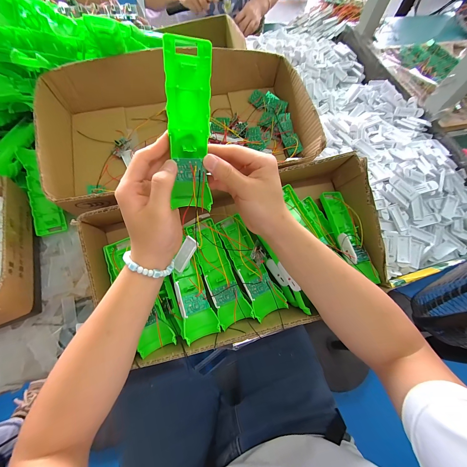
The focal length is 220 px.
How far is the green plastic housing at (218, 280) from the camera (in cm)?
32.2
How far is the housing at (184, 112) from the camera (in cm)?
22.9
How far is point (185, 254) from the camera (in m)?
0.305
